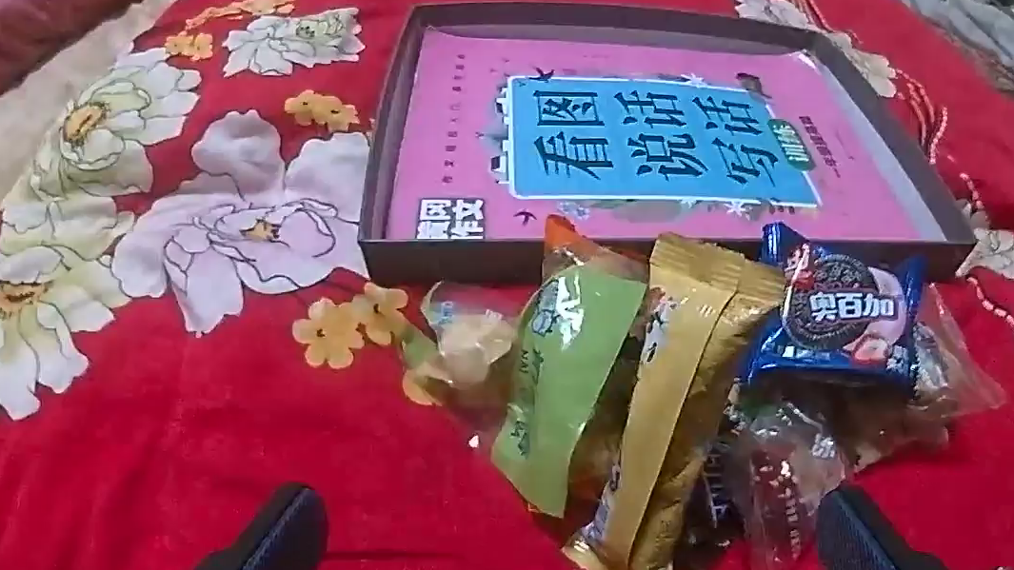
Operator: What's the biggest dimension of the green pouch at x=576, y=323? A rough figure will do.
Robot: 77mm
